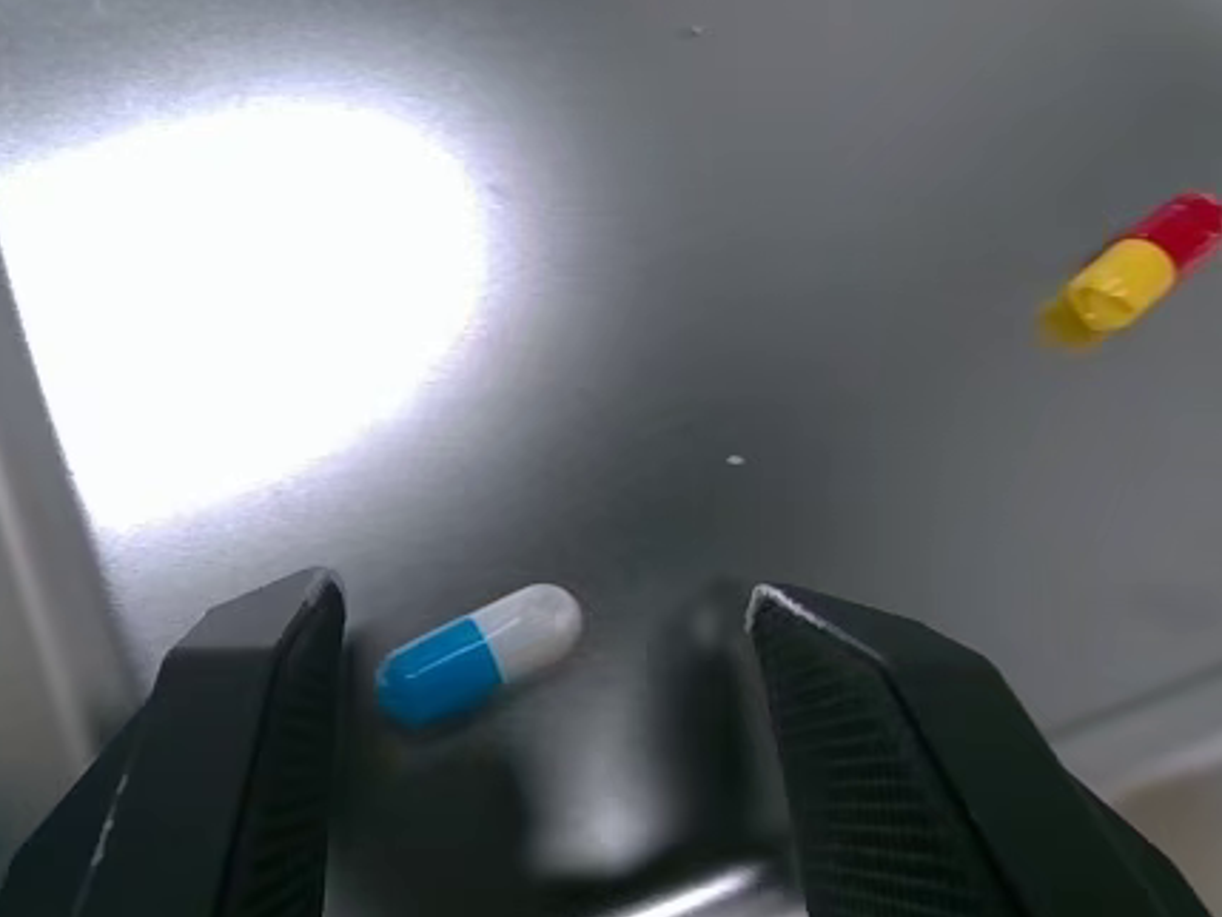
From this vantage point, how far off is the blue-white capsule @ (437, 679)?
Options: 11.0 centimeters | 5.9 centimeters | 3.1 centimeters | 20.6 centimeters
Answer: 11.0 centimeters
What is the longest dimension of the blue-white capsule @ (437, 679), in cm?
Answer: 2.3 centimeters
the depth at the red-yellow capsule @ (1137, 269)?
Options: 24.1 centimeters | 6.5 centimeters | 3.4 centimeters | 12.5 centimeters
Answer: 12.5 centimeters
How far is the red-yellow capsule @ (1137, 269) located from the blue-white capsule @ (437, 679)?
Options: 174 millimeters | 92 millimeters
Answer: 92 millimeters
